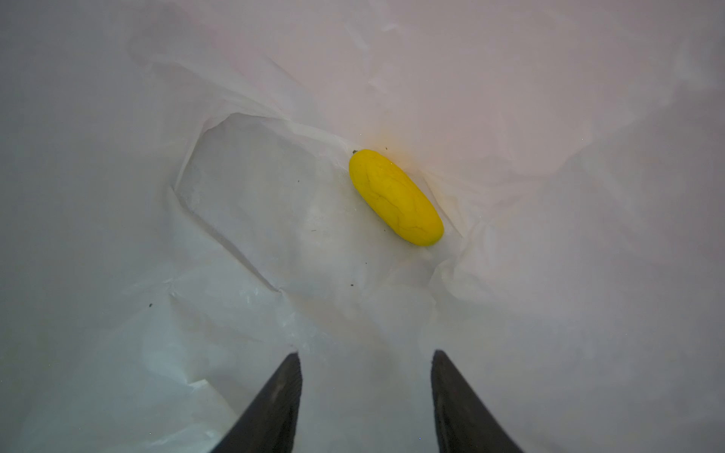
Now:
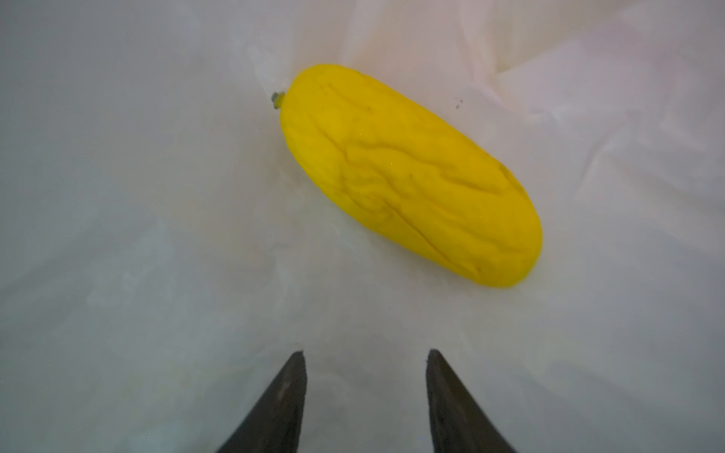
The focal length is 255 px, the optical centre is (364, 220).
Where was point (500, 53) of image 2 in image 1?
hidden
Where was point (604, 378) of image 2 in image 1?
[455, 343]
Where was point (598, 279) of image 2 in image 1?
[445, 286]
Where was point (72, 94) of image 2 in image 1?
[161, 202]
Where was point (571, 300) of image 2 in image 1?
[430, 297]
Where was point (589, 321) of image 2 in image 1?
[442, 310]
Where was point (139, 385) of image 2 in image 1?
[178, 342]
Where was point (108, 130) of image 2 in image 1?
[177, 217]
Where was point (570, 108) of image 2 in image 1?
hidden
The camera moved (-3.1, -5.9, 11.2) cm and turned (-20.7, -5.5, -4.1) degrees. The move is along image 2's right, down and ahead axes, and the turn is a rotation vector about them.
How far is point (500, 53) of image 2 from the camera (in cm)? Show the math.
In image 1: hidden, so can't triangulate
Estimated depth: about 16.1 cm
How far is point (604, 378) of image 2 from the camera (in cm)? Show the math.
In image 1: (455, 343)
Lens distortion: small, but non-square pixels can throw off triangulation
Estimated depth: about 14.5 cm
